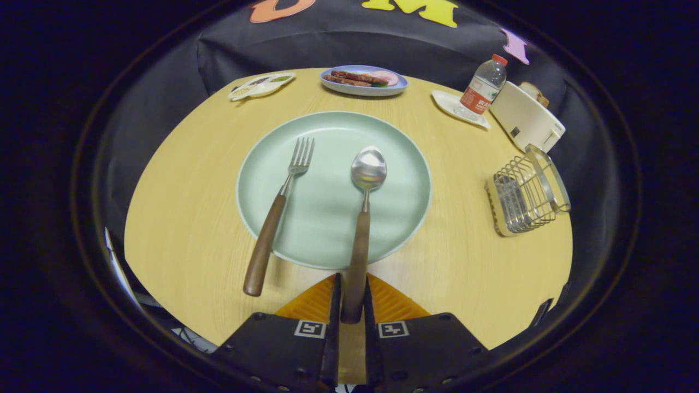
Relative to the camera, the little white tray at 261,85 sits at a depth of 31 cm.
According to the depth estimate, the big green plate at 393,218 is 18 cm from the camera.
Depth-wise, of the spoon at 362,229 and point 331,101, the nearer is the spoon at 362,229.
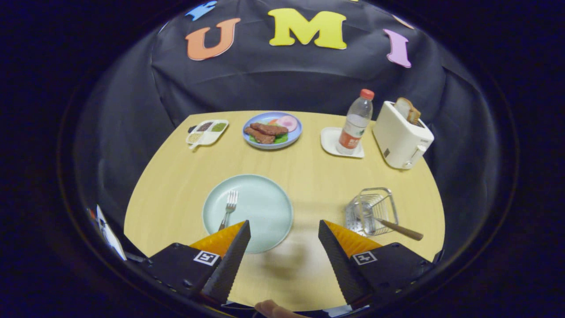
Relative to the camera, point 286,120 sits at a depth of 52 cm.
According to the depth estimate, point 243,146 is 45 cm from the camera.
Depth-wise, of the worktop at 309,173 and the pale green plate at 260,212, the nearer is the pale green plate.
